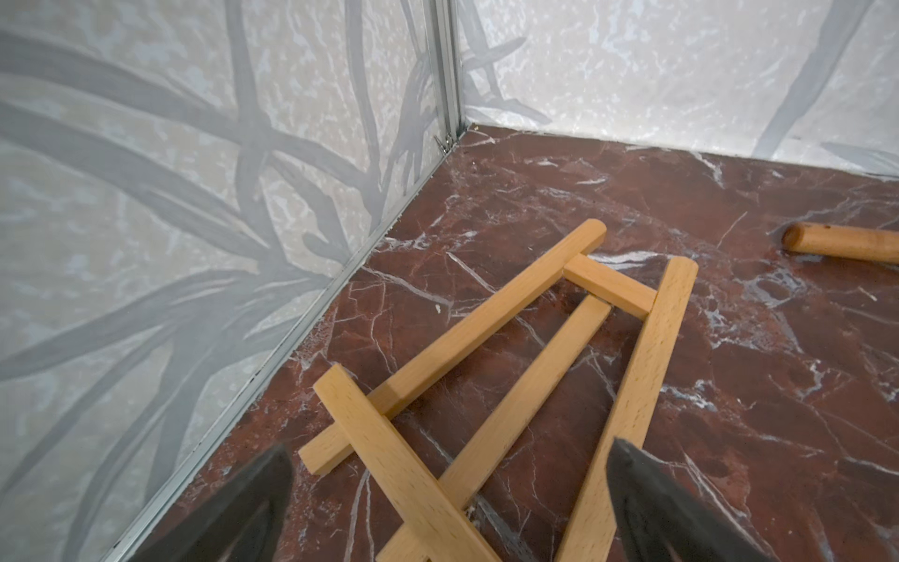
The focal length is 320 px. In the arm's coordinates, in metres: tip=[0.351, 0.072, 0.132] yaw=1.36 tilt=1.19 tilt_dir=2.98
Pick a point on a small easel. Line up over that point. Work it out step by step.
Small easel: at (530, 389)
Going straight down, the gripper lands at: (471, 515)
Gap right in the image: about 0.044 m
Gap up in the image: about 0.063 m
Image right, in the arm's axes = (cos(yaw), sin(yaw)) = (cos(1.36), sin(1.36)) = (0.209, 0.978)
Image up, in the arm's axes = (-sin(yaw), cos(yaw)) = (-0.978, 0.209)
Move = gap right * image right + gap up * image up = 0.044 * (0.209, 0.978) + 0.063 * (-0.978, 0.209) = (-0.052, 0.056) m
Target = tip + move = (0.351, 0.072) + (-0.052, 0.056) = (0.299, 0.128) m
Length of the move = sqrt((-0.052)^2 + 0.056^2) = 0.076 m
Already lined up (within 0.02 m)? 0.076 >= 0.02, so no
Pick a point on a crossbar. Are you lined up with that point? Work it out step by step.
Crossbar: at (384, 448)
Going straight down, the gripper lands at: (471, 515)
Gap right in the image: about -0.043 m
Gap up in the image: about 0.024 m
Image right, in the arm's axes = (cos(yaw), sin(yaw)) = (cos(1.36), sin(1.36)) = (0.209, 0.978)
Image up, in the arm's axes = (-sin(yaw), cos(yaw)) = (-0.978, 0.209)
Move = gap right * image right + gap up * image up = -0.043 * (0.209, 0.978) + 0.024 * (-0.978, 0.209) = (-0.032, -0.037) m
Target = tip + move = (0.351, 0.072) + (-0.032, -0.037) = (0.319, 0.035) m
Length of the move = sqrt((-0.032)^2 + (-0.037)^2) = 0.049 m
Lined up (within 0.02 m)? 0.049 >= 0.02, so no
